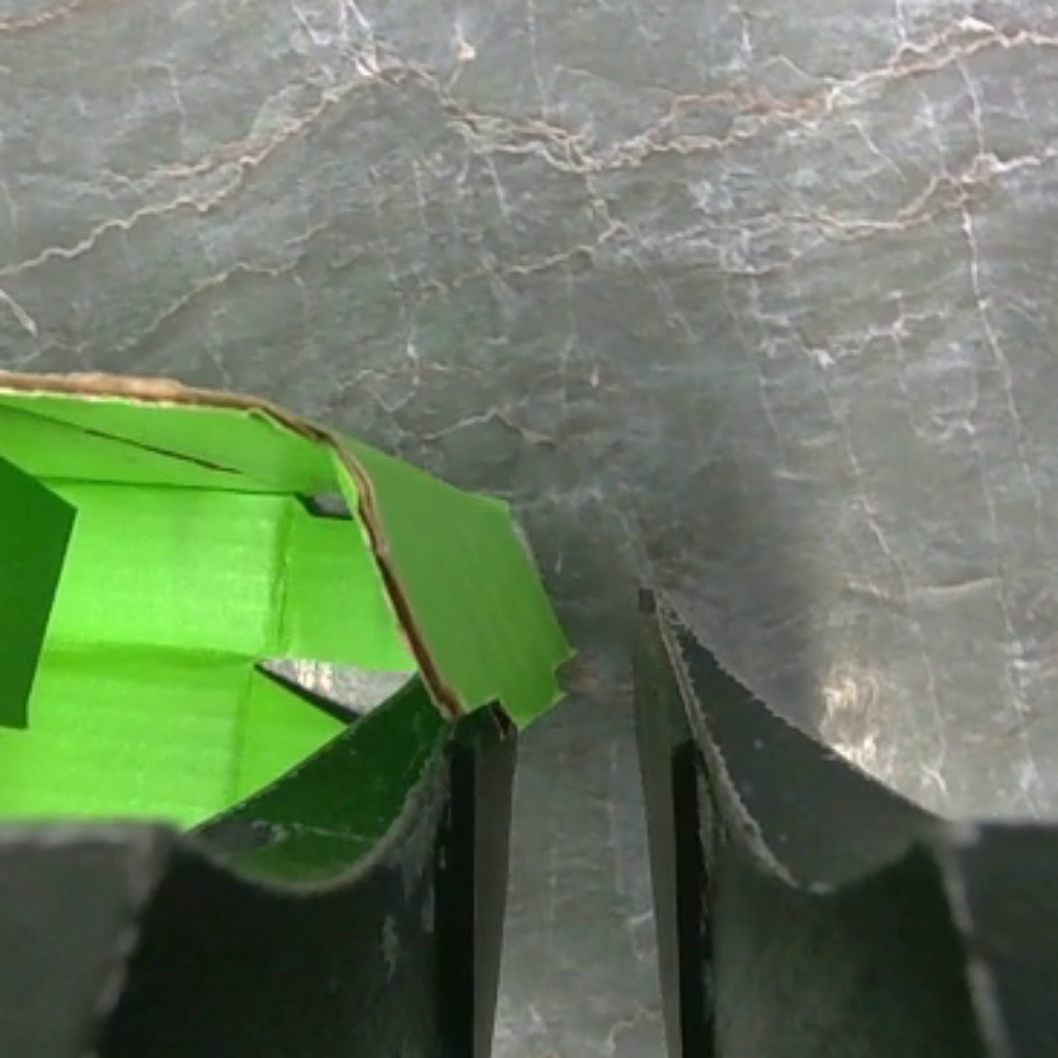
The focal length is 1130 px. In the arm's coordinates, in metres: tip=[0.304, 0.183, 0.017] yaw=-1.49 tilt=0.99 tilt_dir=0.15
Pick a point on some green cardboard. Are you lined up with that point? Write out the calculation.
Green cardboard: at (67, 674)
Spot straight below the gripper: (574, 625)
Offset right in the image ≈ -0.070 m
Offset up in the image ≈ -0.006 m
Image right, in the arm's axes = (cos(yaw), sin(yaw)) = (cos(-1.49), sin(-1.49)) = (0.081, -0.997)
Image up, in the arm's axes = (-sin(yaw), cos(yaw)) = (0.997, 0.081)
Move = offset right * image right + offset up * image up = -0.070 * (0.081, -0.997) + (-0.006) * (0.997, 0.081) = (-0.012, 0.069) m
Target = tip + move = (0.304, 0.183) + (-0.012, 0.069) = (0.292, 0.252) m
Length of the move = sqrt((-0.012)^2 + 0.069^2) = 0.070 m
Lined up (within 0.02 m)? 0.070 >= 0.02, so no
